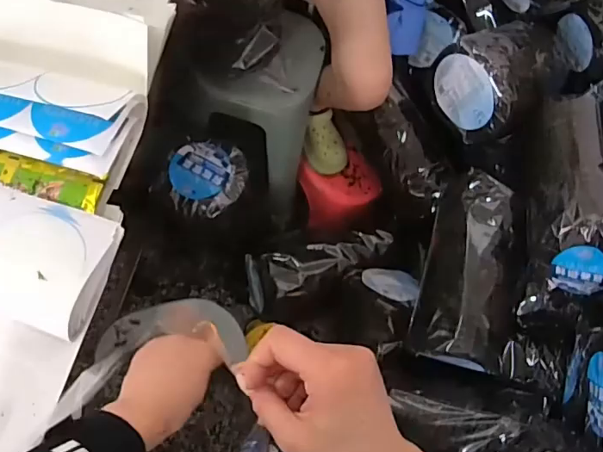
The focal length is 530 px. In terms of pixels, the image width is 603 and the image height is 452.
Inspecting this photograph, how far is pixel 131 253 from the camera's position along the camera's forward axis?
1374 mm

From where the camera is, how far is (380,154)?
1260 mm

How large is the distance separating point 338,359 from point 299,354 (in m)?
0.02

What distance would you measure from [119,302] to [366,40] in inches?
36.02

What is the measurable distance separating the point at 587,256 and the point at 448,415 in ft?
1.36

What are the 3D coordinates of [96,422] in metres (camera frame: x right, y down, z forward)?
(-0.142, 0.141, 0.338)

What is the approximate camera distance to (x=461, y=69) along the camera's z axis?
1023mm

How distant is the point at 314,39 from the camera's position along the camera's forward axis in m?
1.14

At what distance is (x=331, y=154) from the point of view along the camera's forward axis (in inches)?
52.26

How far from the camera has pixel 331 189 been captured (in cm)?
135.8

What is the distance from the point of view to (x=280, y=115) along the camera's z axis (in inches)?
43.43

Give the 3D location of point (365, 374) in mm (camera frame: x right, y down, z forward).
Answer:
(40, 85, 302)

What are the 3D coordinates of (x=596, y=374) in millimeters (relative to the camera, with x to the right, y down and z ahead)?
(512, 217, 763)

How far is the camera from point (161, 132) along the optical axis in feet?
4.17

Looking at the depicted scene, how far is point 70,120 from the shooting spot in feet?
2.18
